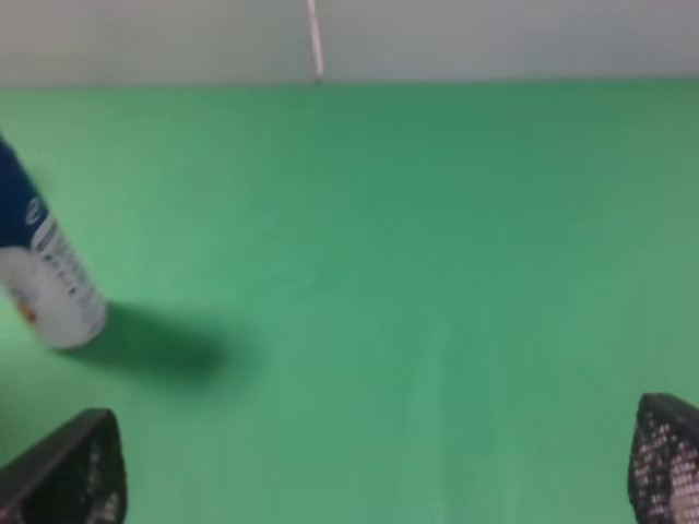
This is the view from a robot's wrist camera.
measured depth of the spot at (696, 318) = 0.440 metres.
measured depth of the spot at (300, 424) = 0.400 metres.
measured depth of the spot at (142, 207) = 0.551 metres.
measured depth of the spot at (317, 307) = 0.464 metres.
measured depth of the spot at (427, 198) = 0.541 metres.
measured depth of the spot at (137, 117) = 0.645 metres.
